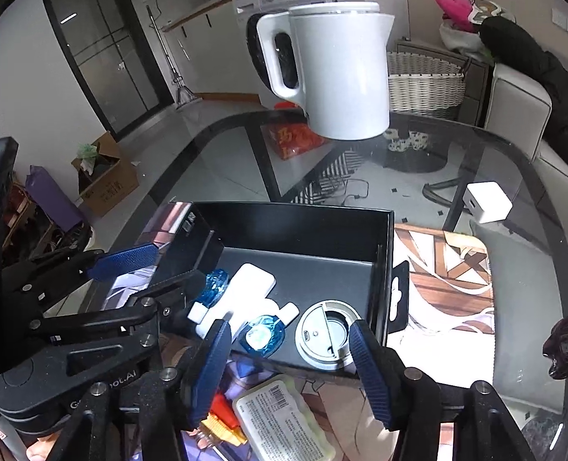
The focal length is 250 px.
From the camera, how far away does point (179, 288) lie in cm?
13.2

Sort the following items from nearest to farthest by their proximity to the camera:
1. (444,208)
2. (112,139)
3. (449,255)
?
1. (449,255)
2. (444,208)
3. (112,139)

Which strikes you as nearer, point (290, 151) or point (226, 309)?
point (226, 309)

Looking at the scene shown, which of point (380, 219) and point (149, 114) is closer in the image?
point (380, 219)

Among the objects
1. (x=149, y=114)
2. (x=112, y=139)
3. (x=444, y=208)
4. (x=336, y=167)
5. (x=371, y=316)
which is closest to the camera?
(x=371, y=316)

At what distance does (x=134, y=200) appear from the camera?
125.1 cm

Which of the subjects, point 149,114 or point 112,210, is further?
point 149,114

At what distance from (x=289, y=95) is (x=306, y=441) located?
46.9 cm

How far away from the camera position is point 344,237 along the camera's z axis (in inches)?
8.30

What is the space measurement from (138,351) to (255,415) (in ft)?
0.39

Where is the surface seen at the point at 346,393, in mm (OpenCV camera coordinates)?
(48, 123, 160)

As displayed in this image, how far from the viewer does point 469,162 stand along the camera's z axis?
0.988ft

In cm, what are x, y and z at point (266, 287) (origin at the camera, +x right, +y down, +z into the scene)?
(-1.6, 5.2, 22.5)

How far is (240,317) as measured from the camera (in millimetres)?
211

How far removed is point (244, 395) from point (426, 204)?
11.06 inches

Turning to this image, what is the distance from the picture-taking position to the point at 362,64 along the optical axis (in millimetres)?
283

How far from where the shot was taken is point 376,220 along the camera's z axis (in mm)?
180

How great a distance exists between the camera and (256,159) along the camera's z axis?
397 mm

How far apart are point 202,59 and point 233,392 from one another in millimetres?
2250

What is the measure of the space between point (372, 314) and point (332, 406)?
80mm

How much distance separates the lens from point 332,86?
0.32 m

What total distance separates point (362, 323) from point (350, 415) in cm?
10.5

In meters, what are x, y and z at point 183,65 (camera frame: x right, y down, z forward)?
(-0.927, -1.573, 1.858)
